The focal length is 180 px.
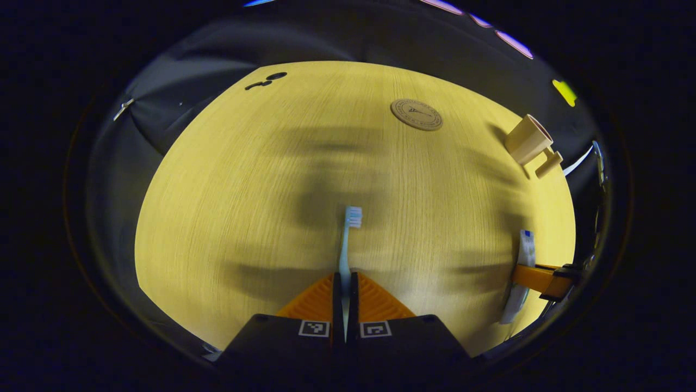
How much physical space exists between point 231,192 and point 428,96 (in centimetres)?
40.5

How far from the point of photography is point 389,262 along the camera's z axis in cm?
15.1

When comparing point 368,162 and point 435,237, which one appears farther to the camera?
point 368,162

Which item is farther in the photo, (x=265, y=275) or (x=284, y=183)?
(x=284, y=183)

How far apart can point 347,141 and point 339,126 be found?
3.6cm

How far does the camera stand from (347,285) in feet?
0.406

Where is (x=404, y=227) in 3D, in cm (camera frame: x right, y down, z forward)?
(5.8, 3.0, 16.5)

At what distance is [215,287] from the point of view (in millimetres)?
124

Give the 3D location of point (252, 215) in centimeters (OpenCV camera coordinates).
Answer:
(-9.7, 1.7, 16.0)

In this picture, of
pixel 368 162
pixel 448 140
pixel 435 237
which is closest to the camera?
pixel 435 237

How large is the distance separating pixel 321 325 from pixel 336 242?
0.097 meters

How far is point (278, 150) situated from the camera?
19.4 centimetres

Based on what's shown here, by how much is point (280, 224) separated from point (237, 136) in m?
0.169

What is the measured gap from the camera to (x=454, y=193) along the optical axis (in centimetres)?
18.4

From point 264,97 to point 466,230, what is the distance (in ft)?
1.311

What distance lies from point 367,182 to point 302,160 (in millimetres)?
79

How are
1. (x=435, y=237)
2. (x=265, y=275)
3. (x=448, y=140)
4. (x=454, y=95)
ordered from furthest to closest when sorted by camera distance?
(x=454, y=95) > (x=448, y=140) > (x=435, y=237) > (x=265, y=275)

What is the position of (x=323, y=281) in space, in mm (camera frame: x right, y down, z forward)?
(-18, 71, 120)

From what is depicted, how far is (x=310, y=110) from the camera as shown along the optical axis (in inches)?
8.99

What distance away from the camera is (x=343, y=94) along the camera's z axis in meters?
0.252

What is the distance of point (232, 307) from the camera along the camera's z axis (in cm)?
11.8

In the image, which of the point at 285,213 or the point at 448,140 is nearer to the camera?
the point at 285,213

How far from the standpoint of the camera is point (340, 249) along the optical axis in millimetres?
153
